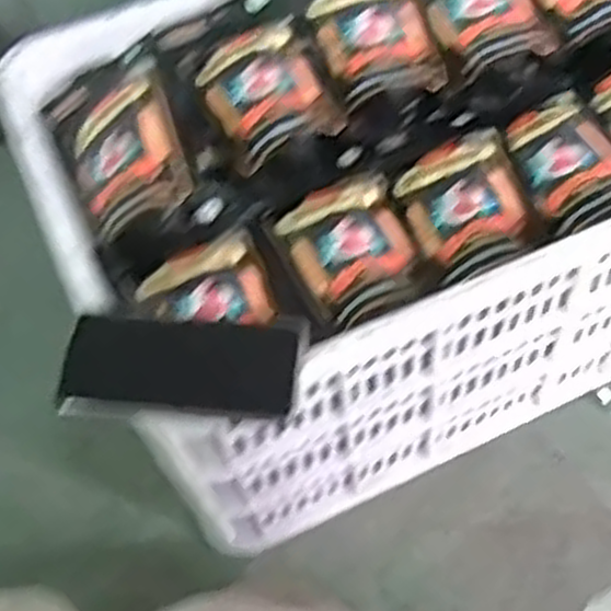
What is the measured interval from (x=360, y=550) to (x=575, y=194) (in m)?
0.385

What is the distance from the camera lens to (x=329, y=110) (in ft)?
2.400

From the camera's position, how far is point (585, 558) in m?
0.808

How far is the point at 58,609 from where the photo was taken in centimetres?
52.4

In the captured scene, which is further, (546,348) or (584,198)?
(546,348)

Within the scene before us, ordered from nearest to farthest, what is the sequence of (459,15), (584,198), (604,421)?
1. (584,198)
2. (459,15)
3. (604,421)

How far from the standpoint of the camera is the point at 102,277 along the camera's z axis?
69.1cm

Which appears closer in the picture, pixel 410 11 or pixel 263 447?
pixel 263 447

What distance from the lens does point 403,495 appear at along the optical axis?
83.6cm

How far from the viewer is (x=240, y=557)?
803 mm

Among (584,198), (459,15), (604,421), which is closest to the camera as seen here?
(584,198)

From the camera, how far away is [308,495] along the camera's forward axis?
0.834m

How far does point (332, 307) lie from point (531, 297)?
0.163 meters

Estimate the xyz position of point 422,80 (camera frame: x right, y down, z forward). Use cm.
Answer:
(10.1, -19.3, 73.6)

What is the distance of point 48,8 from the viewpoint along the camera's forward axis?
142.1cm

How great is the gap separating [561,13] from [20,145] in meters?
0.492

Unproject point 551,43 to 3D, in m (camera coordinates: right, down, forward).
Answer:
(0.220, -0.234, 0.759)

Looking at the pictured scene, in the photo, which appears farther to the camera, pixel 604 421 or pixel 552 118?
pixel 604 421

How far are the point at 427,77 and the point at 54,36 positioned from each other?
34.1 centimetres

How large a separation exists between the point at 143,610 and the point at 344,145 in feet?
1.496

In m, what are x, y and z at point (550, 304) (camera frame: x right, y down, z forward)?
(0.208, -0.001, 0.718)

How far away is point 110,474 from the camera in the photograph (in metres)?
0.919

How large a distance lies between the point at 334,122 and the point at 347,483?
345 millimetres
